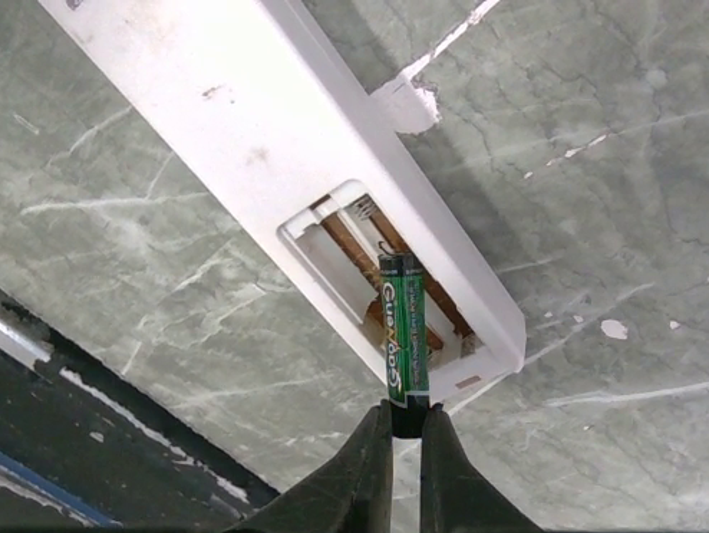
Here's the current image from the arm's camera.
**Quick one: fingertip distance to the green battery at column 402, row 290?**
33 millimetres.

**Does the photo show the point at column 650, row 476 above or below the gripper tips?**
Below.

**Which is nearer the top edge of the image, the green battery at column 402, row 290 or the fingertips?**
The green battery at column 402, row 290.

